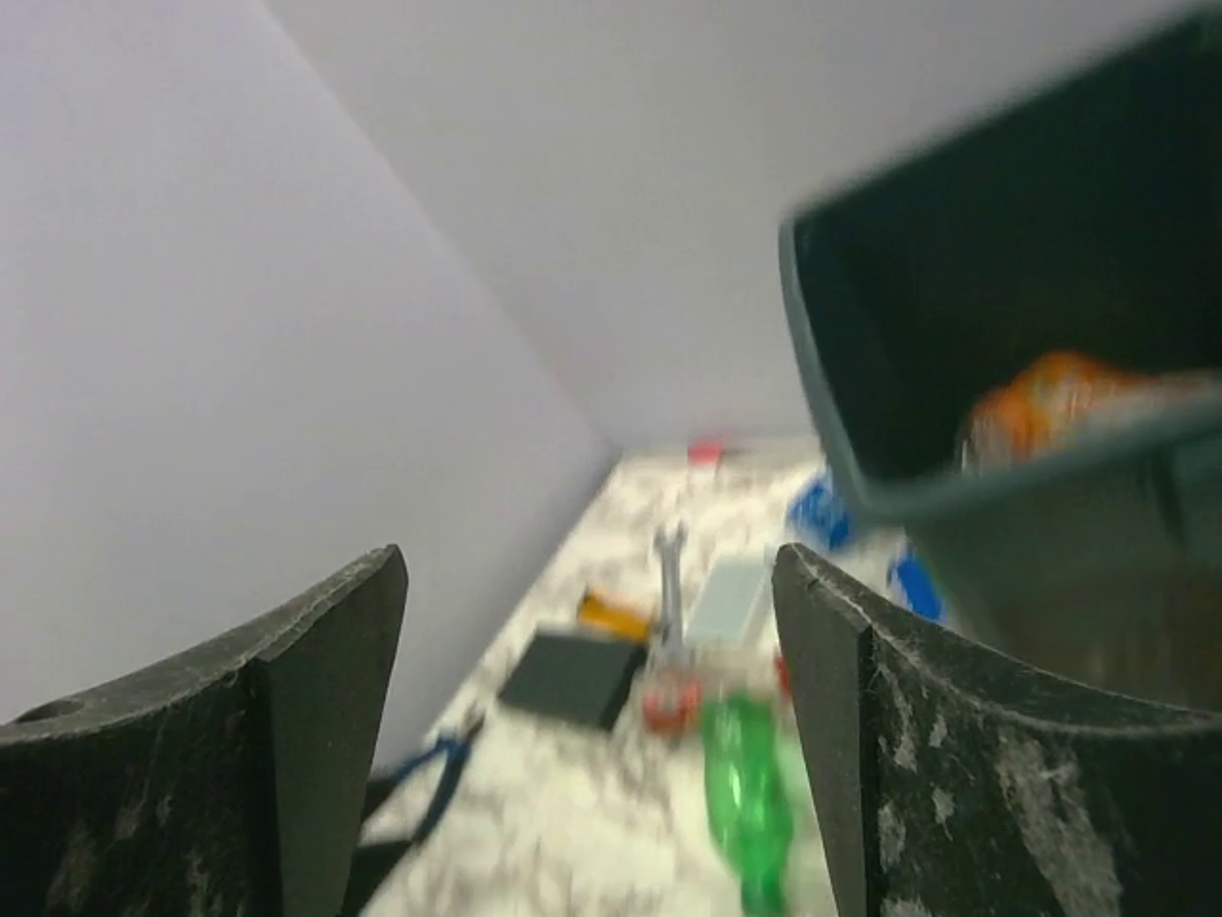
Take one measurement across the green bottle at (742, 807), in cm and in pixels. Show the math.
Actual size ≈ 5.7 cm
Opposite edges: (709, 811), (787, 802)
Apparent size = √((787 − 709)² + (811 − 802)²) = 79 px
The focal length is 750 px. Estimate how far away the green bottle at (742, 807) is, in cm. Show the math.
Depth = focal length × actual size / apparent size = 750 × 5.7 / 79 = 54.1 cm
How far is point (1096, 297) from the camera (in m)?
0.51
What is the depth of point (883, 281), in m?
0.52
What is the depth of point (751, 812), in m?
0.53
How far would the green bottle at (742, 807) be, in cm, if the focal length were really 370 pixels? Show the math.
Depth = focal length × actual size / apparent size = 370 × 5.7 / 79 = 26.7 cm
